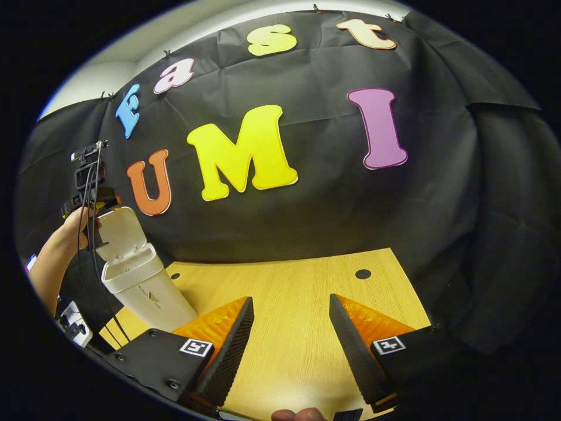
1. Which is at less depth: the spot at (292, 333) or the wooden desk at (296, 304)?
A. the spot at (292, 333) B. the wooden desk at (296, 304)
A
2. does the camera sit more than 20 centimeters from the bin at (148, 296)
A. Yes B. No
A
